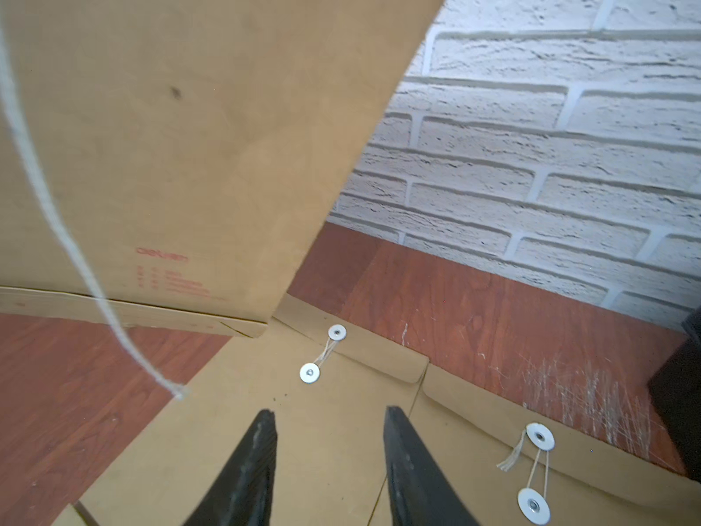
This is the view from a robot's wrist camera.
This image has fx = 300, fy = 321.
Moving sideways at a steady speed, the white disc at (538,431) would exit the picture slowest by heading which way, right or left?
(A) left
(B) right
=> (A)
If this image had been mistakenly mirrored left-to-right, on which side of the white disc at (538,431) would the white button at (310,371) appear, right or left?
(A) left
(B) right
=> (B)
